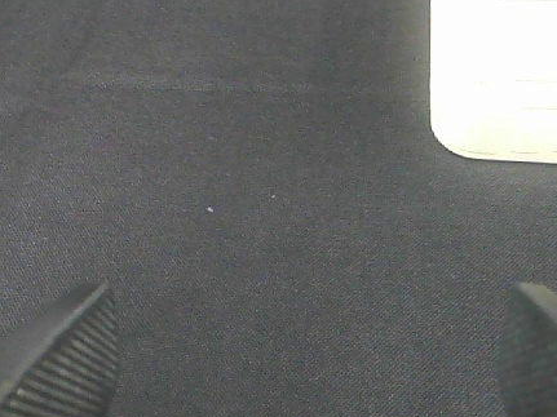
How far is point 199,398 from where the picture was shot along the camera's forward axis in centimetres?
35.9

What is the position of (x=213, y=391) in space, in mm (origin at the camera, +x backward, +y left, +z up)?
(-361, 35, -99)

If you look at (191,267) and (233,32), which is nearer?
(191,267)

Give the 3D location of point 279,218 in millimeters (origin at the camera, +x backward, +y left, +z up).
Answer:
(-418, -1, -7)

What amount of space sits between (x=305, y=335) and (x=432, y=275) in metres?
0.083

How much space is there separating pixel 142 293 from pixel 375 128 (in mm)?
192

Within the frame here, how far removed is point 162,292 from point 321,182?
12.3 cm

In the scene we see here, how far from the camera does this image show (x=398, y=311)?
37.4cm

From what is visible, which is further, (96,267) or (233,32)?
(233,32)

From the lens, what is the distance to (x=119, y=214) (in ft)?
1.420

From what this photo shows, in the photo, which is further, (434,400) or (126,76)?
(126,76)

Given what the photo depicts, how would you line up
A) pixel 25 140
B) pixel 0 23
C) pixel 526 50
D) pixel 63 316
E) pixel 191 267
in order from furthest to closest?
pixel 0 23 → pixel 25 140 → pixel 191 267 → pixel 526 50 → pixel 63 316

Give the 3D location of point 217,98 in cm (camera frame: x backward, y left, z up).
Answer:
(-48.4, 4.6, 8.3)

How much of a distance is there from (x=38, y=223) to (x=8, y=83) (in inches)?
5.77

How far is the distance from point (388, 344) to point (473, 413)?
0.182 feet

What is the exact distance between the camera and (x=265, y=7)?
21.26 inches

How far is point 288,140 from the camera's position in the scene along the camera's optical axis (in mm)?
455

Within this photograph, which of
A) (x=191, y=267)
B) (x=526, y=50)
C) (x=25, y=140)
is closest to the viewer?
(x=526, y=50)

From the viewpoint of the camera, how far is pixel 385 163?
434mm

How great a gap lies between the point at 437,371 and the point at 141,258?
18.9 cm

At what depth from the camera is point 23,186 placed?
0.456 m

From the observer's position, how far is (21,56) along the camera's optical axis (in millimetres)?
535

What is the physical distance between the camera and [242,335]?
14.83 inches
